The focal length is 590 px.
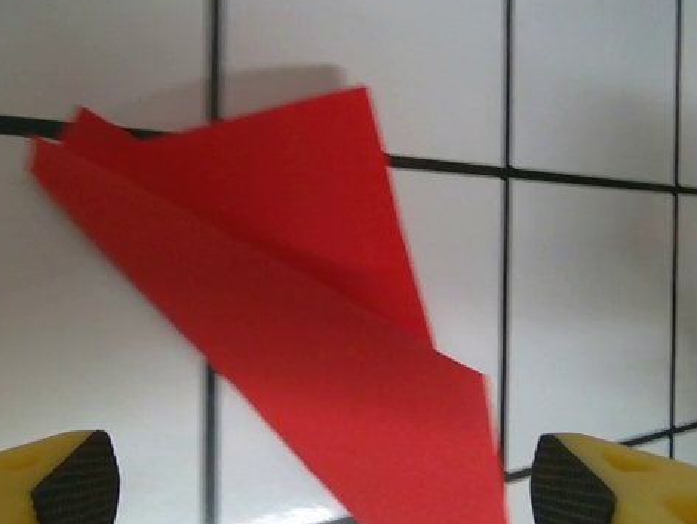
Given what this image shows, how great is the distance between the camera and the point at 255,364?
14.0 centimetres

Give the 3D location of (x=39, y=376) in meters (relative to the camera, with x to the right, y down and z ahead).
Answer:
(-0.065, 0.024, 0.119)

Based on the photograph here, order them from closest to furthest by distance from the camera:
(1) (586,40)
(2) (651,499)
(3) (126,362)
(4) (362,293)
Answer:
(2) (651,499) → (3) (126,362) → (4) (362,293) → (1) (586,40)

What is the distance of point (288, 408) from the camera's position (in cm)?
14.6

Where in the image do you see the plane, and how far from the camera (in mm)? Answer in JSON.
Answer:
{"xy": [289, 272], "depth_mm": 139}

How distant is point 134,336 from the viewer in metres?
0.130

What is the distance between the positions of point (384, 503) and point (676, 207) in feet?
0.580

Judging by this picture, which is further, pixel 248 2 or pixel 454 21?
pixel 454 21

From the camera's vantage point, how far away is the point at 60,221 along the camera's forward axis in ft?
0.394

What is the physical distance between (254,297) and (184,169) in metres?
0.034

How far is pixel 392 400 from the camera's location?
0.151 meters

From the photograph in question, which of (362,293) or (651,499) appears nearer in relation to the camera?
(651,499)

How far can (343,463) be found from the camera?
0.506 ft

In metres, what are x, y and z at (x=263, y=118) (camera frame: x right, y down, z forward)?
(-0.021, -0.035, 0.139)

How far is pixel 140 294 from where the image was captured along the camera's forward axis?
130 millimetres

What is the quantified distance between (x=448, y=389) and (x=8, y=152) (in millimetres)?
117

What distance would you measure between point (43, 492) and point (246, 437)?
0.077 m

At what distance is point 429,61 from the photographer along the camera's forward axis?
0.173 meters
